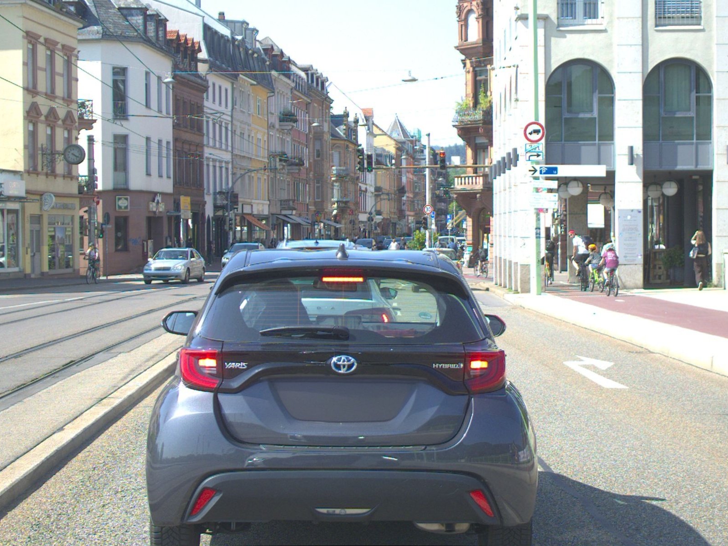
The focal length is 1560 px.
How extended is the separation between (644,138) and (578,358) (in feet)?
83.3

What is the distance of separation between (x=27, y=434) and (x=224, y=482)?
534cm

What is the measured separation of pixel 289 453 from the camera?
669cm

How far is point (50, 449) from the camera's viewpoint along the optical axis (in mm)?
10603

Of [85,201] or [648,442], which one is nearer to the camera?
[648,442]

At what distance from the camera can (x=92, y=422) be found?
1220 cm

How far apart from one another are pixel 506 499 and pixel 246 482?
1.10 m

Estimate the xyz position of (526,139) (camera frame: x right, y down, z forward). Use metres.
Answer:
(5.34, -4.36, 51.42)

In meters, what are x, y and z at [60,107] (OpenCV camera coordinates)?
(-13.70, -7.45, 70.33)

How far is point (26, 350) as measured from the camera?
21.3m

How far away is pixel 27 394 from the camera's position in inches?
599

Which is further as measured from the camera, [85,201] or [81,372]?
[85,201]

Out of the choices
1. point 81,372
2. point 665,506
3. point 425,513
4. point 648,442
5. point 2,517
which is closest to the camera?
point 425,513

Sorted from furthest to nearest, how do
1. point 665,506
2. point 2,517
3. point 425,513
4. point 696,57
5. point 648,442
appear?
point 696,57
point 648,442
point 665,506
point 2,517
point 425,513

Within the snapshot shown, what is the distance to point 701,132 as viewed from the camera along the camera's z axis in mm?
45831

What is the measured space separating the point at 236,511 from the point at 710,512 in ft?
11.8

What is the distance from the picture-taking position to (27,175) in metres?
66.1

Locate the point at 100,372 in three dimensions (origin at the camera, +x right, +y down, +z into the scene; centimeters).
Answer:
(-292, 110, 1723)

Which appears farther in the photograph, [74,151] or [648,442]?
[74,151]

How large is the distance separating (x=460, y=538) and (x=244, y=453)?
0.99 m

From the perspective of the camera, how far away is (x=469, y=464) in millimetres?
6629

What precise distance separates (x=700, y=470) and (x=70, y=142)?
208 feet

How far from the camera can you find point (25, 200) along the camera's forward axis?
63436 millimetres
